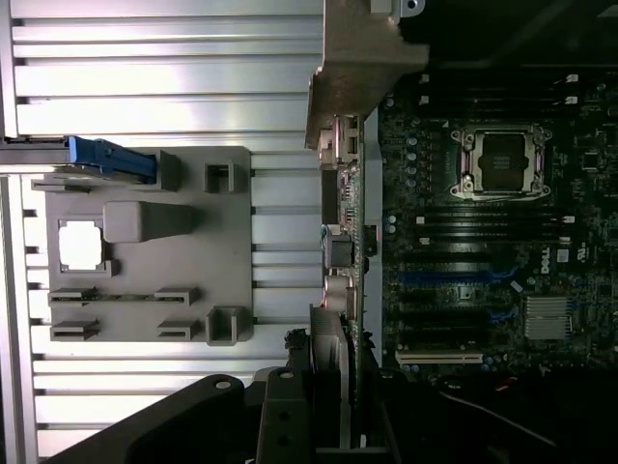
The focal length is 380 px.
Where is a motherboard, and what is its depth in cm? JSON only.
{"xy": [500, 242], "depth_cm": 38.6}
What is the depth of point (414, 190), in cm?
38.4
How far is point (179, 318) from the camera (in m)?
0.408
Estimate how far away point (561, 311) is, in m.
0.386
